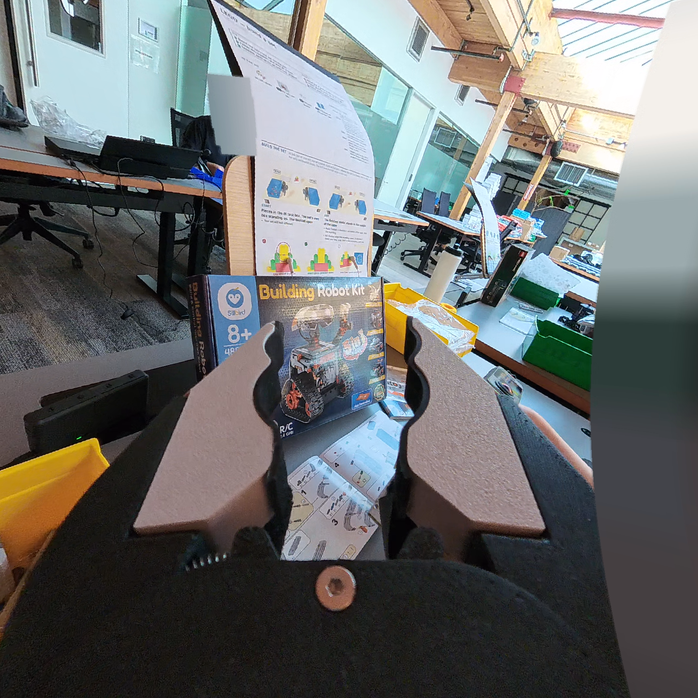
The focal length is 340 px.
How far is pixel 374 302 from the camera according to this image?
0.58 metres

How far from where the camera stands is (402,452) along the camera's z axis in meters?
0.08

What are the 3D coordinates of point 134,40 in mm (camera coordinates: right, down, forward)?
(-2126, -3060, 3381)

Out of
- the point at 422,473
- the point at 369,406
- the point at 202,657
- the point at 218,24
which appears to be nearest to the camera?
the point at 202,657

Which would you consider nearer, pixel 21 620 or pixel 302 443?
pixel 21 620

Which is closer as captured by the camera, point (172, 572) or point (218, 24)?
point (172, 572)

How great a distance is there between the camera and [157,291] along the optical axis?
2.10 m

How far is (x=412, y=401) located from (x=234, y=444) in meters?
0.06

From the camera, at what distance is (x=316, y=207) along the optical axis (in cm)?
56.0

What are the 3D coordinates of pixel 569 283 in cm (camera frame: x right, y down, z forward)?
(110.7, -32.4, 170.7)

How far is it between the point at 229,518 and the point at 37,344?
1908 mm

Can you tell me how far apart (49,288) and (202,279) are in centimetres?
204.8

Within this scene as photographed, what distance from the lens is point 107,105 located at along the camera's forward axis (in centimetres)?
346.9

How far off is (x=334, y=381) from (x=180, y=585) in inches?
18.69

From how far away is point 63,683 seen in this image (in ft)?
0.13

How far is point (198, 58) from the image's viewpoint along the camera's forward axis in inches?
142.88

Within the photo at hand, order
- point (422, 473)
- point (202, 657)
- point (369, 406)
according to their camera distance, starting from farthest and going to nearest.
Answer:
point (369, 406)
point (422, 473)
point (202, 657)

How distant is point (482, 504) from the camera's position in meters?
0.07

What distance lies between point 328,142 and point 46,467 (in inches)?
22.16

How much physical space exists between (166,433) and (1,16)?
4.54 meters

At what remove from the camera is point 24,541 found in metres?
0.28

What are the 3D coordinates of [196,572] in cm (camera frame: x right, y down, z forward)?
(-2.3, 3.5, 5.2)

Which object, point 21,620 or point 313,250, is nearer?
point 21,620
